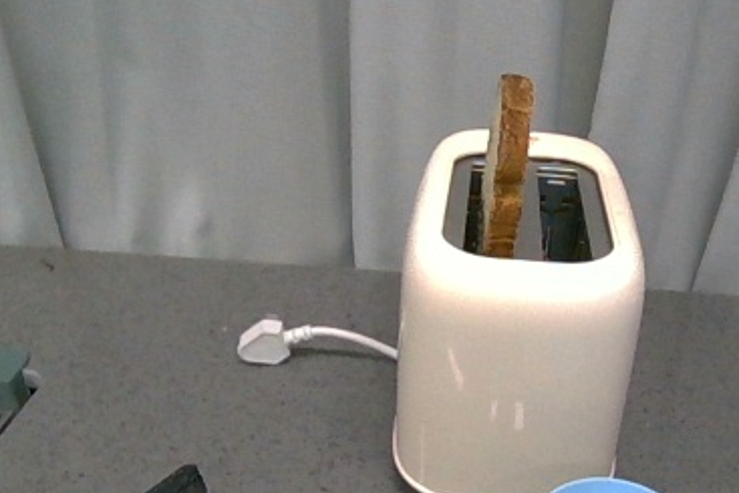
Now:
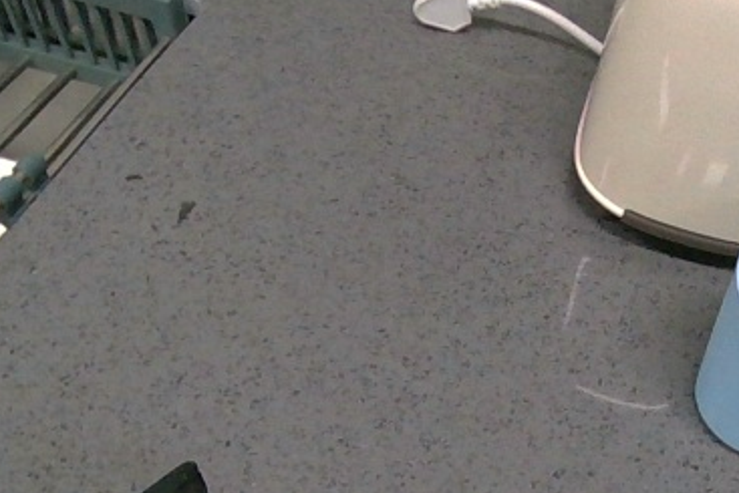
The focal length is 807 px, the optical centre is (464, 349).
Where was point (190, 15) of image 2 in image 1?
[31, 388]
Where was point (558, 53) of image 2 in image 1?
[370, 366]
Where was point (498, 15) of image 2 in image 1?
[313, 344]
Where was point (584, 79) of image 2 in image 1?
[394, 387]
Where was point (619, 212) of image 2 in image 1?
out of view
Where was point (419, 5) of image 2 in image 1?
[242, 347]
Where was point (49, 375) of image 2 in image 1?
out of view
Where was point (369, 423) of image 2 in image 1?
out of view
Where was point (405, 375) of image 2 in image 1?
out of view
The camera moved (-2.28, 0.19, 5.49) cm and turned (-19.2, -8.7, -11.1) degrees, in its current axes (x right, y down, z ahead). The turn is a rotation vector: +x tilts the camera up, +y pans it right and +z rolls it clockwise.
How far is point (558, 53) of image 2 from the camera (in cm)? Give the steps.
Same point in image 1: (370, 366)
Lens distortion: small
Corrected for the turn = (370, 366) rotated by (19.2, 8.7, 11.1) degrees = (517, 81)
Disparity in x = 517 - 558 = -41 px
Pixels from centre = 517 - 464 = 53 px
Depth = (focal length * move right - pixels from centre * move ahead) / disparity = (807 * (-2.28) - 53 * 5.49) / (-41) = (-1839.96 - 290.97) / (-41) = -2130.93 / (-41) = 52.0 cm
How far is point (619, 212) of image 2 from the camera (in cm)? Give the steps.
Same point in image 1: out of view, so can't triangulate
Depth ≈ 40.4 cm
